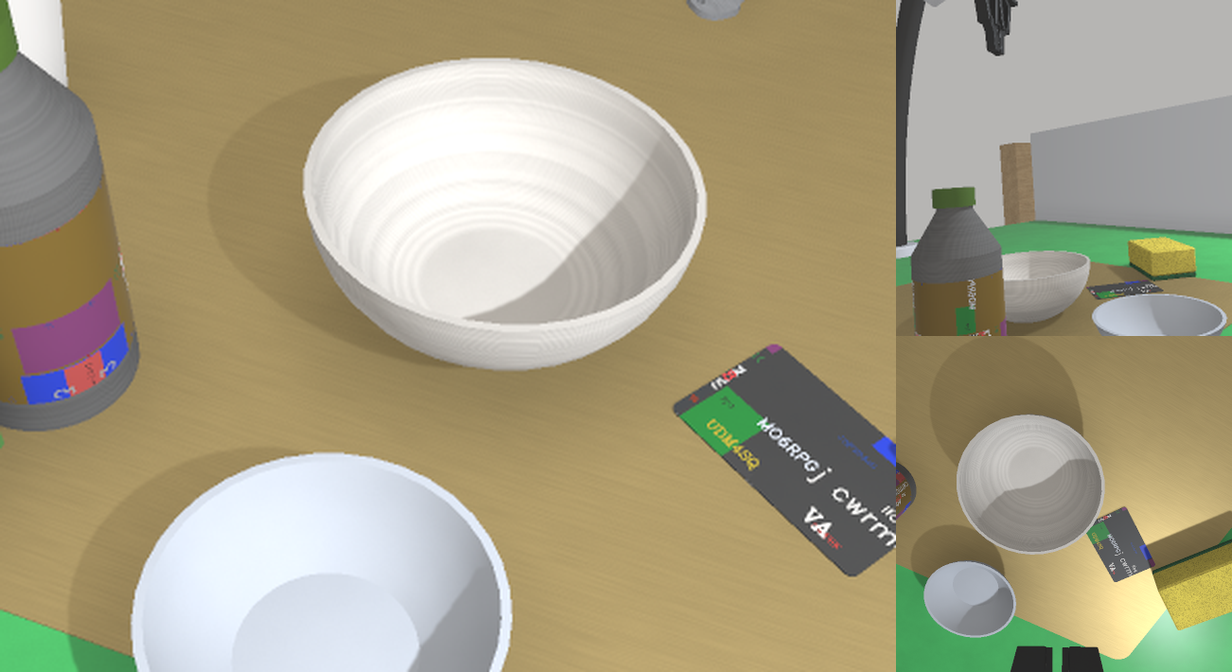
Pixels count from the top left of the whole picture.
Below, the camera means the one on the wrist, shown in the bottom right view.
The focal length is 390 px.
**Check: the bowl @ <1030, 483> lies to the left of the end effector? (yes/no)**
Yes

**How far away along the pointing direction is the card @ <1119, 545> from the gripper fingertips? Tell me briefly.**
The card @ <1119, 545> is 307 mm ahead.

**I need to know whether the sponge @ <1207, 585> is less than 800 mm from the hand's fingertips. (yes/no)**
Yes

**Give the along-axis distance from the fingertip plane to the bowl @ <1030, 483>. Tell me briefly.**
Estimated 305 mm.

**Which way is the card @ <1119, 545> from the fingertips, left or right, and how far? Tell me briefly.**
Looks like 69 mm right.

